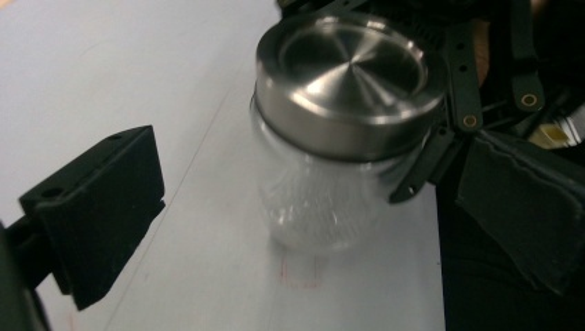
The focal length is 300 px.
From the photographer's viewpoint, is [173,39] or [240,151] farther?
[173,39]

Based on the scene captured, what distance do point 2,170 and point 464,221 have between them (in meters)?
0.358

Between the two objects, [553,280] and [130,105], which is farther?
[130,105]

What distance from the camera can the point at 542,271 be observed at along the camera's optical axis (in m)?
0.063

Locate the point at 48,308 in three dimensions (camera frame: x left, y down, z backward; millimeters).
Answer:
(145, 85, -177)

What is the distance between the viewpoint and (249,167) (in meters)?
0.246

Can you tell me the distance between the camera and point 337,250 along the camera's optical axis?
0.211 metres

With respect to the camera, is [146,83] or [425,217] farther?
[146,83]

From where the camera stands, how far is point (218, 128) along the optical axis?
268 mm

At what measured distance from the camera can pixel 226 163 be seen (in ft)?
0.811

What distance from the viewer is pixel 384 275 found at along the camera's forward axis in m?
0.204

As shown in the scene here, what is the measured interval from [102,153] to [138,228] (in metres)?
0.020

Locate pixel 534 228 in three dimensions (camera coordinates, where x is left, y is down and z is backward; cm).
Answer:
(-5.3, 1.4, -6.5)

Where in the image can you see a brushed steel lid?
(349, 68)

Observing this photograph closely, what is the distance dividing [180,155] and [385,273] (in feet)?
0.601

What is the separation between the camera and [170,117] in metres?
0.271

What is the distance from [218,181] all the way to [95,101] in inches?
5.88

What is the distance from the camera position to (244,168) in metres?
0.245
